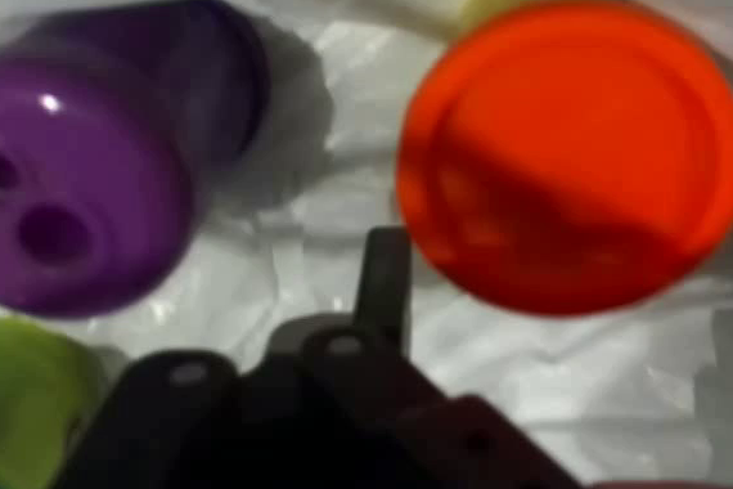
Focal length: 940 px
Work out how far the red-lidded tub at column 572, row 157 is from the purple tub at column 45, row 184.
=> Somewhere around 78 mm.
I need the width of the red-lidded tub at column 572, row 157.
=> 50 mm wide.
